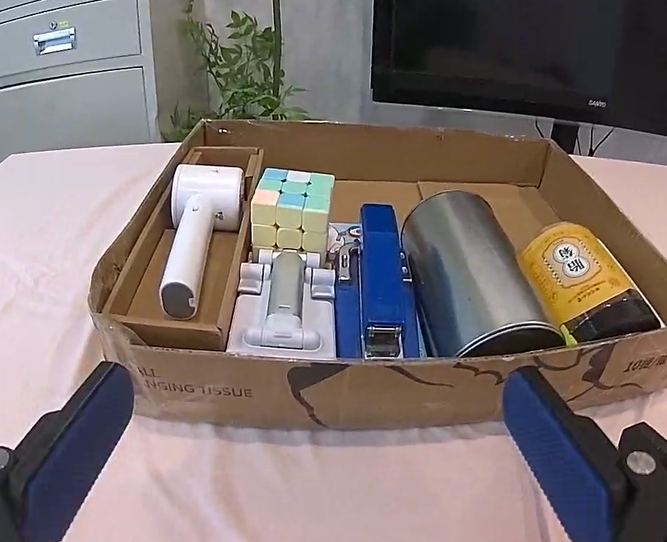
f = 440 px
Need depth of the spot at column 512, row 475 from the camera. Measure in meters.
The spot at column 512, row 475 sits about 0.250 m away.
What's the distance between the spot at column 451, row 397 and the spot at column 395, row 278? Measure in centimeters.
I get 8.5 cm.
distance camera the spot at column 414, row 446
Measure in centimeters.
Maybe 27.1 cm.
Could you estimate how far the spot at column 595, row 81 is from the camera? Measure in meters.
Approximately 0.845 m.
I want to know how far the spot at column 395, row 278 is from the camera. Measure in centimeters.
28.2 cm or so.
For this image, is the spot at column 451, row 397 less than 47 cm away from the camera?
Yep.
